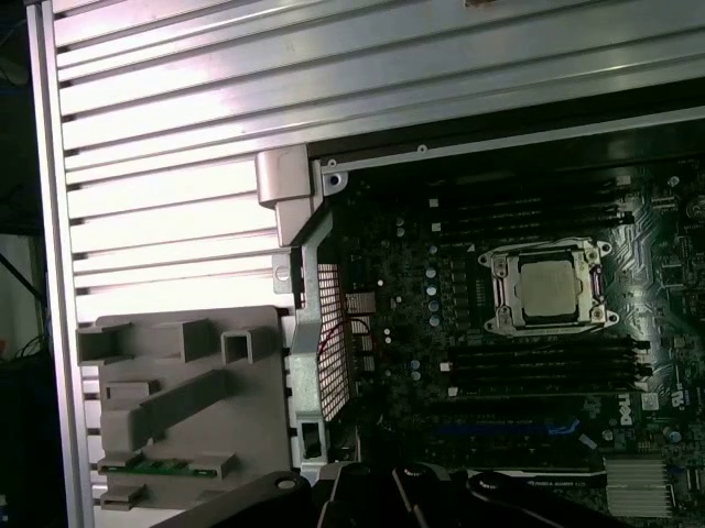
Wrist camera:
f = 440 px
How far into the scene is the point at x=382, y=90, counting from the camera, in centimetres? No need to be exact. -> From where the picture was taken, the point at x=382, y=90 is about 40cm away.
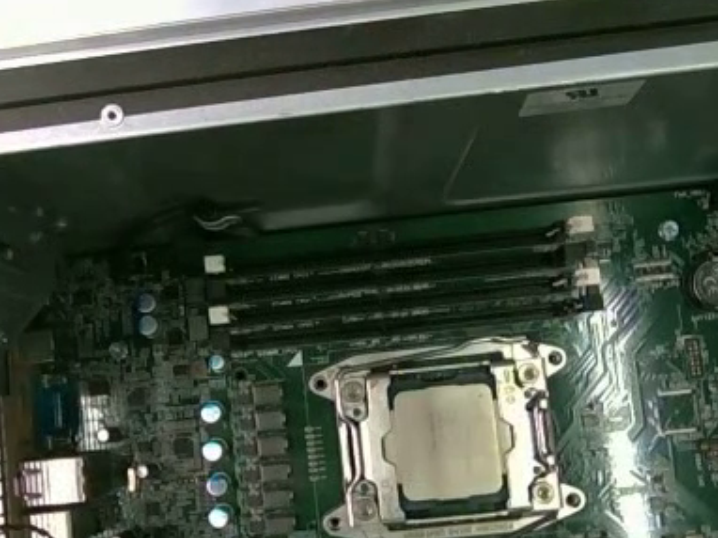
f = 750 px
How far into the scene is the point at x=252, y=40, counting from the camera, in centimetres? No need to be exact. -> From where the picture was taken, the point at x=252, y=40 is about 16cm away.
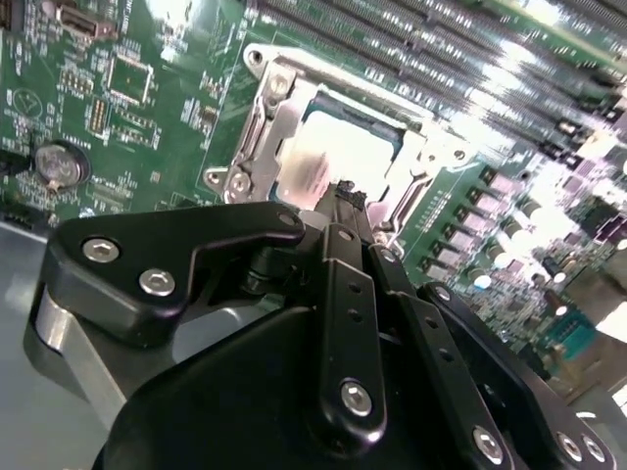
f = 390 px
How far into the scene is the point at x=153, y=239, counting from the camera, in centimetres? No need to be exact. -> From where the picture was taken, the point at x=153, y=239 is about 8cm away.
